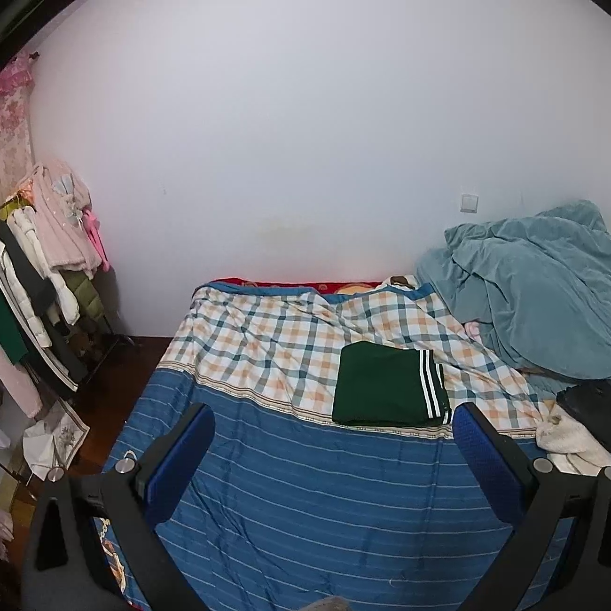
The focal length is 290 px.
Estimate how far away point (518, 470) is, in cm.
6.3
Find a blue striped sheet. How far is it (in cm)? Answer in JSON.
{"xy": [330, 507], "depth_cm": 57.0}
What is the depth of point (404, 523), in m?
0.519
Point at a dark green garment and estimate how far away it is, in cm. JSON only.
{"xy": [383, 385], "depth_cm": 82.2}
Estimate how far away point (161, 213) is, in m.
1.169
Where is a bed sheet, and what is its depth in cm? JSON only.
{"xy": [259, 338], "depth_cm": 104.1}
